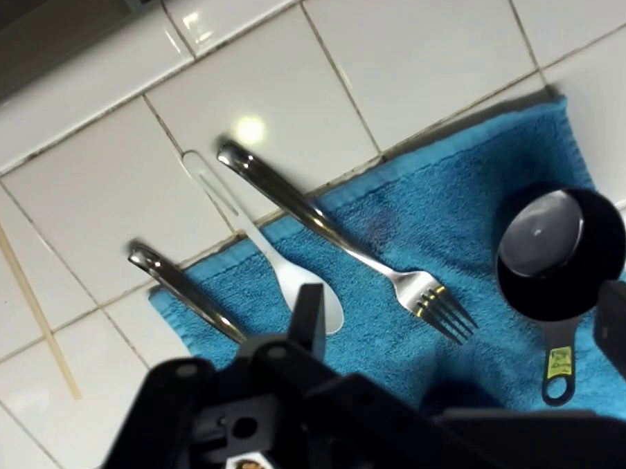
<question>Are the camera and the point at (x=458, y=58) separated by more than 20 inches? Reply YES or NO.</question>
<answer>NO.</answer>
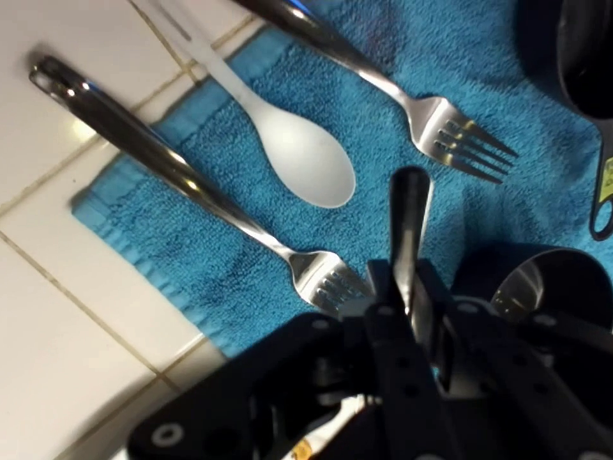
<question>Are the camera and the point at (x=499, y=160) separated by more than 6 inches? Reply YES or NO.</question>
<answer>YES.</answer>
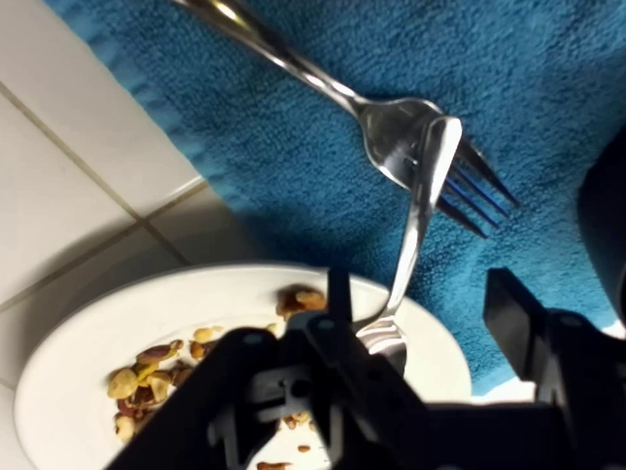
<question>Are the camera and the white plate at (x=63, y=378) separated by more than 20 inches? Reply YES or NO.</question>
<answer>NO.</answer>
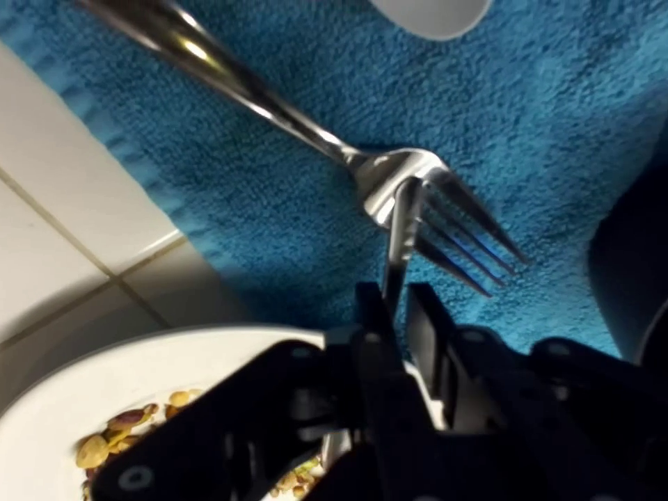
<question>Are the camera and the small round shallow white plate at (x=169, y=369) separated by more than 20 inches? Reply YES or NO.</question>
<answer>NO.</answer>
